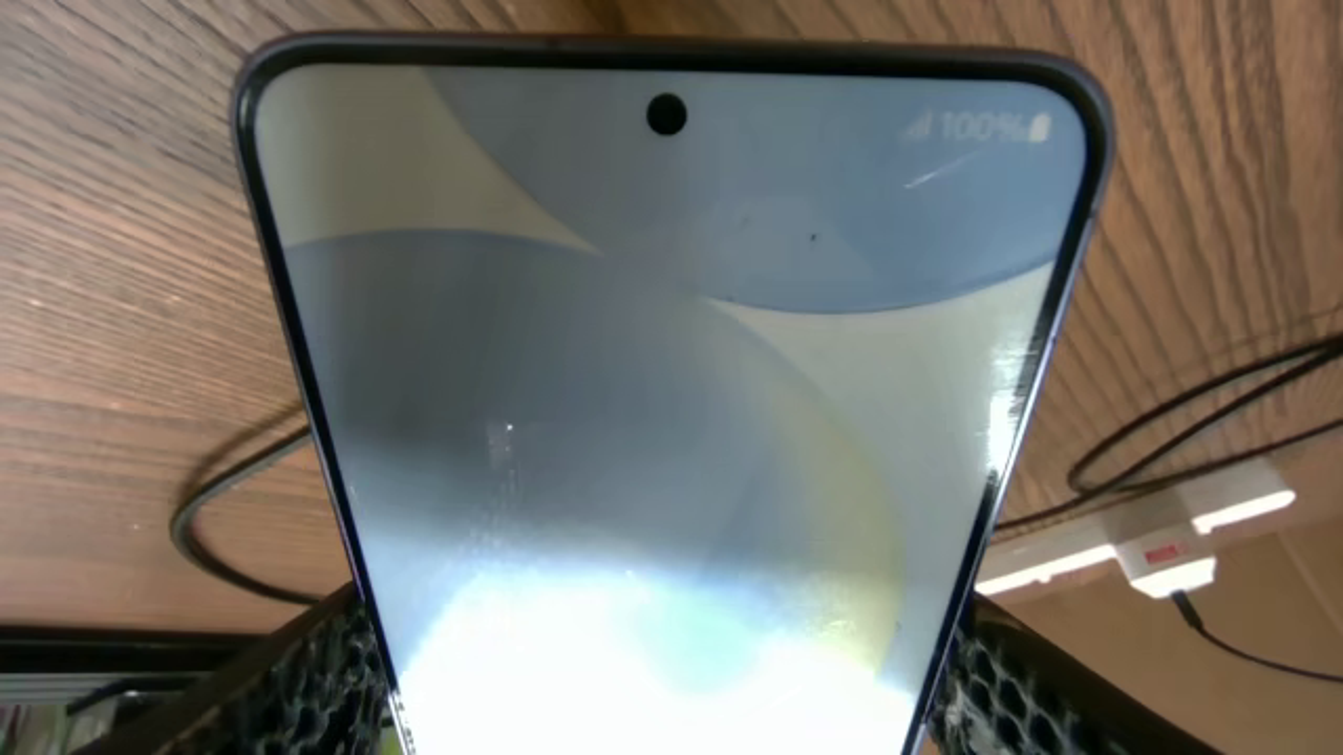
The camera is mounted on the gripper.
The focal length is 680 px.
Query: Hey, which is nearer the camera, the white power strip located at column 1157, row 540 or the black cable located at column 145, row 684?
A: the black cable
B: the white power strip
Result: A: the black cable
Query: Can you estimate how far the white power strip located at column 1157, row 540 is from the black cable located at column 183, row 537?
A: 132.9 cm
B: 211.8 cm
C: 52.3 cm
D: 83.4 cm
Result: C: 52.3 cm
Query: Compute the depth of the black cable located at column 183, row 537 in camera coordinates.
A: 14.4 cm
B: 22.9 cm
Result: B: 22.9 cm
